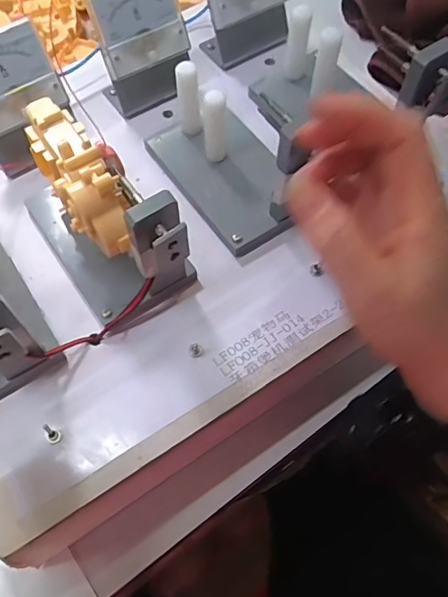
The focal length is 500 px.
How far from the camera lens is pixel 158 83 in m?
0.393

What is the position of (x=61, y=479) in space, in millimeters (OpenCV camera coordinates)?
(-92, 102, 269)

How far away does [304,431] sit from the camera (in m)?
0.329

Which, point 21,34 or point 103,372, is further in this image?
point 21,34

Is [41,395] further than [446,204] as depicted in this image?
Yes

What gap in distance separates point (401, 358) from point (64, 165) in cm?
20.6

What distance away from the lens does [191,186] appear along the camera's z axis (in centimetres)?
35.9

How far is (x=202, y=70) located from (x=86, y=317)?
246 millimetres

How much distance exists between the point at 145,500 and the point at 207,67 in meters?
0.349

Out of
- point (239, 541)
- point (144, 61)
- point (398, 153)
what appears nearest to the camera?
point (398, 153)

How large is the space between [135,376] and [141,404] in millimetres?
18

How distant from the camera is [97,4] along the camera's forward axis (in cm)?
35.4

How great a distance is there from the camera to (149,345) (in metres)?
0.306

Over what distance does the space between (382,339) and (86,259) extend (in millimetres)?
195

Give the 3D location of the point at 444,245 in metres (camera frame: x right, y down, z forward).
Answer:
(0.101, -0.024, 0.238)

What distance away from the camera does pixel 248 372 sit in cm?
30.0

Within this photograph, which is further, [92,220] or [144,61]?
[144,61]

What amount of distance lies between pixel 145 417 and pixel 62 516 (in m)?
0.071

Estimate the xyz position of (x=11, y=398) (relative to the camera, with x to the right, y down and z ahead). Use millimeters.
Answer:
(-128, 60, 289)

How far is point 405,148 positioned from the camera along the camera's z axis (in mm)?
226

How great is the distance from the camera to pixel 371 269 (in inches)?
9.27

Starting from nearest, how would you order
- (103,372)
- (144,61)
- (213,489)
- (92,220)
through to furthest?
(92,220) < (103,372) < (213,489) < (144,61)

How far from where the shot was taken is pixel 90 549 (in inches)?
12.31
